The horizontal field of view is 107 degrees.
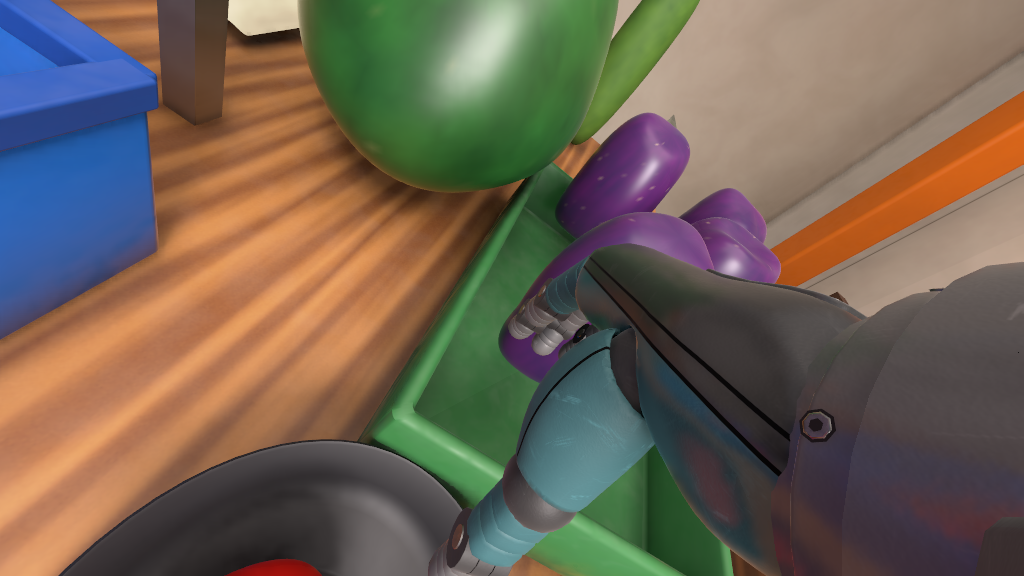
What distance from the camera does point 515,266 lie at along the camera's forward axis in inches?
24.97

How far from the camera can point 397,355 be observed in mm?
444

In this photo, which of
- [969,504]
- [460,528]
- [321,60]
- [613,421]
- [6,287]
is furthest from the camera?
[321,60]

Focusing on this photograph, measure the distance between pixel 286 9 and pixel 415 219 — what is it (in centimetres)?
43.8

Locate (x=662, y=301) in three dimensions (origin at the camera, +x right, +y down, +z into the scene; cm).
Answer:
(3.2, 0.3, 8.2)

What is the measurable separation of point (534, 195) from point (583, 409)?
676 mm

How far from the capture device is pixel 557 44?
0.406m

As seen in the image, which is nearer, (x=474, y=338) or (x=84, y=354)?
(x=84, y=354)

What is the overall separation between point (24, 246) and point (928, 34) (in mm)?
3335

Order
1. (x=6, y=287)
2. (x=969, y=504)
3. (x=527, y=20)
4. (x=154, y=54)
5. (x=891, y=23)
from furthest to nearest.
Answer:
(x=891, y=23), (x=154, y=54), (x=527, y=20), (x=6, y=287), (x=969, y=504)

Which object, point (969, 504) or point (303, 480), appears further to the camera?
point (303, 480)

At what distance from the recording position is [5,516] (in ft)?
0.779

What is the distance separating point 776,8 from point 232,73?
2.723 meters

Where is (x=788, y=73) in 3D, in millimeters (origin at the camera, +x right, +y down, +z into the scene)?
(1640, -1272, 2263)

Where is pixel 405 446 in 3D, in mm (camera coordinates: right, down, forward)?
(-86, 128, 308)

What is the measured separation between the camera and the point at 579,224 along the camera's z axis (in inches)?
23.32

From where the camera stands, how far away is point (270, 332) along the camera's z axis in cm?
38.2

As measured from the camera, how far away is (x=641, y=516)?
0.490 metres

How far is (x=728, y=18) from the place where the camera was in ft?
7.167

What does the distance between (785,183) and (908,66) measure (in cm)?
78.6

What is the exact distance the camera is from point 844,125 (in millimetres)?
2343

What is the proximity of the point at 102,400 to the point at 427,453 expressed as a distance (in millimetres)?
248

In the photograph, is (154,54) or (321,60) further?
(154,54)
